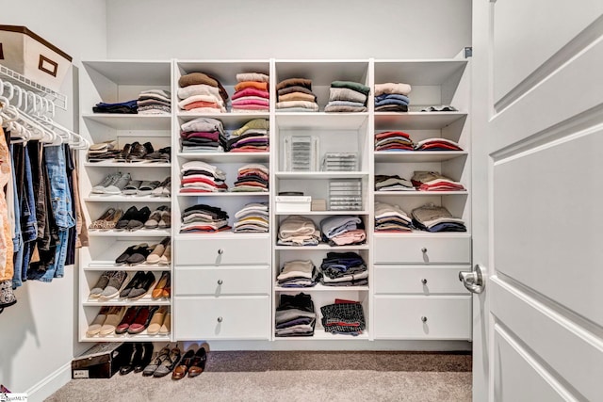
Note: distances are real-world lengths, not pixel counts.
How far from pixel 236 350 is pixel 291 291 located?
2.08 ft

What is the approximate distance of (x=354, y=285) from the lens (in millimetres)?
1947

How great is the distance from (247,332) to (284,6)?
92.9 inches

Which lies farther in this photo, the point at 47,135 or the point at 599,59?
the point at 47,135

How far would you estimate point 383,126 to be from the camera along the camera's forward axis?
7.23 feet

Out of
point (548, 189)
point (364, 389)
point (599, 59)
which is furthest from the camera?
point (364, 389)

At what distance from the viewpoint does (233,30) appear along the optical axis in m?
2.26

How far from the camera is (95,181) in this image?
2027mm

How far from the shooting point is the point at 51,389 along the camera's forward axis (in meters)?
1.72

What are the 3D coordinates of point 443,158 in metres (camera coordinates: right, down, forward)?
(1.03, -0.31, 2.15)

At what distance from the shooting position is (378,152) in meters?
1.94

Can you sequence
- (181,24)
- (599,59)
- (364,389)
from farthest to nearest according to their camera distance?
(181,24) → (364,389) → (599,59)

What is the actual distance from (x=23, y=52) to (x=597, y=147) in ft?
6.51

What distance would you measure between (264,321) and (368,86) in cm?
167

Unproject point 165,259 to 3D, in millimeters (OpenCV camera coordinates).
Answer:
(-892, 383, 1945)

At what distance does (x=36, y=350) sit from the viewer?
1.65 metres

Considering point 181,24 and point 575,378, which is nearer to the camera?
point 575,378

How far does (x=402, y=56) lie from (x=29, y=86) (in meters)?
2.29

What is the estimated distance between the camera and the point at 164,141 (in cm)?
225

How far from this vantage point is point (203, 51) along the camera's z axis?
7.44 ft

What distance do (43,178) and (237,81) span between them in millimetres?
1277

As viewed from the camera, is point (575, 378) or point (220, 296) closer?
point (575, 378)

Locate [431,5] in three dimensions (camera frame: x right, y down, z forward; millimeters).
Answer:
(987, -1494, 2262)
